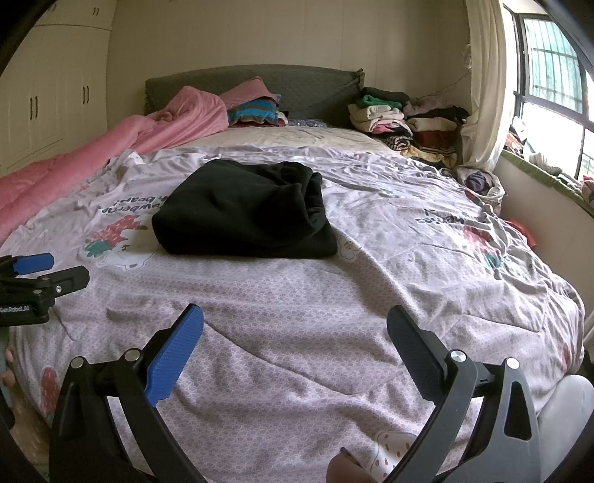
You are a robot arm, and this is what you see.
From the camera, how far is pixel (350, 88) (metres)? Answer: 1.70
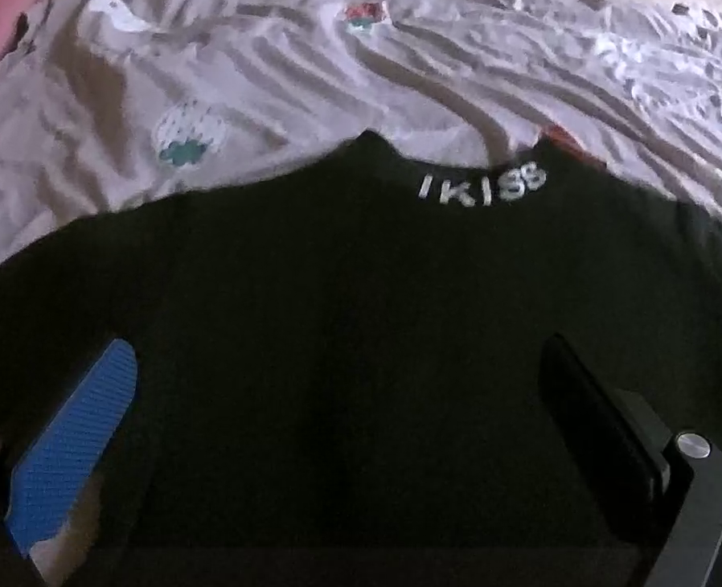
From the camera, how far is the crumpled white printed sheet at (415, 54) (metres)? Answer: 0.42
